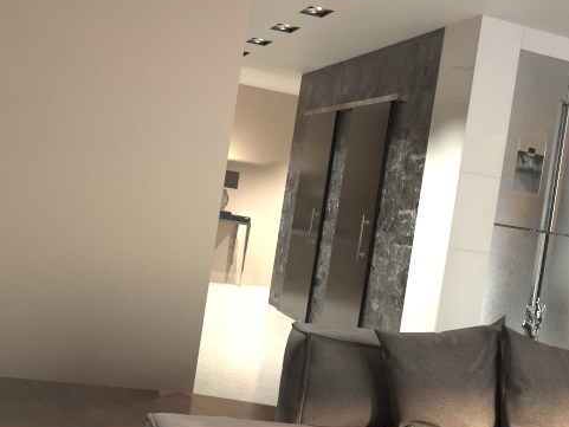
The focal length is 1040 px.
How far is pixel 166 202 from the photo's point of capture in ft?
18.4

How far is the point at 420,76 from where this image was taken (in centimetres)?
767

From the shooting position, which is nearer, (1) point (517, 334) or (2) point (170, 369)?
(1) point (517, 334)

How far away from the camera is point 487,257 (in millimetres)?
6853

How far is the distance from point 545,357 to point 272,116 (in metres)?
10.2

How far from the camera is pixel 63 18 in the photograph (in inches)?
214

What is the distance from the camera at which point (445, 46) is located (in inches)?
286

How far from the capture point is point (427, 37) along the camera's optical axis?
764 centimetres

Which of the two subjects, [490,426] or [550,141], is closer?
[490,426]

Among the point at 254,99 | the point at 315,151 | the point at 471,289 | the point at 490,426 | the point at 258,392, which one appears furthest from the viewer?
the point at 254,99

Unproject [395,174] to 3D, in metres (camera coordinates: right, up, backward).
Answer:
(0.85, 0.30, -7.89)

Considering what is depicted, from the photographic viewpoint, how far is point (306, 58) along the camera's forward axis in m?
10.0

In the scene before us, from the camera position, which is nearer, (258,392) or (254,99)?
(258,392)

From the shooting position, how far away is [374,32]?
803 centimetres

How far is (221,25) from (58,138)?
1.04 metres

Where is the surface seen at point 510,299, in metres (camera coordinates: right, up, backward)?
(1.53, -0.59, -6.94)

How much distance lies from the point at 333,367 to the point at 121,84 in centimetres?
263

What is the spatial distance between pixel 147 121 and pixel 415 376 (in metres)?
2.75

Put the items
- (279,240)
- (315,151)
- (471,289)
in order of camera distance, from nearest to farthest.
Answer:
1. (471,289)
2. (315,151)
3. (279,240)

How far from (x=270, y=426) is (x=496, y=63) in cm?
425

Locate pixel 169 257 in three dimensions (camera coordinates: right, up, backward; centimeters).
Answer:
(-60, -23, -561)

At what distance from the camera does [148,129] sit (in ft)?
18.2

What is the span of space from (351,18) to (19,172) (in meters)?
3.09
